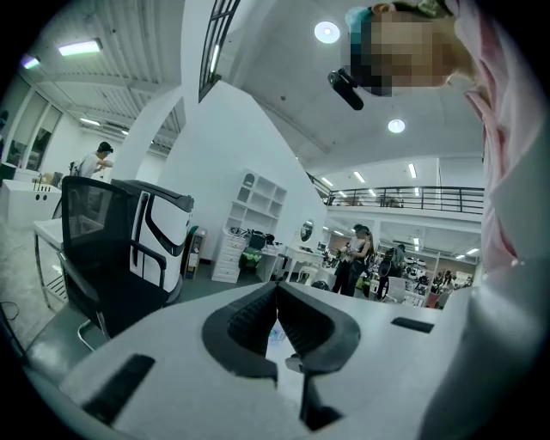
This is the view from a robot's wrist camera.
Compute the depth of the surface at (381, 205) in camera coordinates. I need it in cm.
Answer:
approximately 407.0 cm
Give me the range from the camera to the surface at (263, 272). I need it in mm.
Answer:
approximately 2376 mm
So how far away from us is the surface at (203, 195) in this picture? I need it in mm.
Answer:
approximately 2016 mm
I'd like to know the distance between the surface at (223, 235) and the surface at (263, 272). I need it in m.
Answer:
approximately 1.095 m
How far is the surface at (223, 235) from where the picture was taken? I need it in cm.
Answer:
approximately 185.4 cm
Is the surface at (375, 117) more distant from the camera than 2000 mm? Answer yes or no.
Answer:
yes
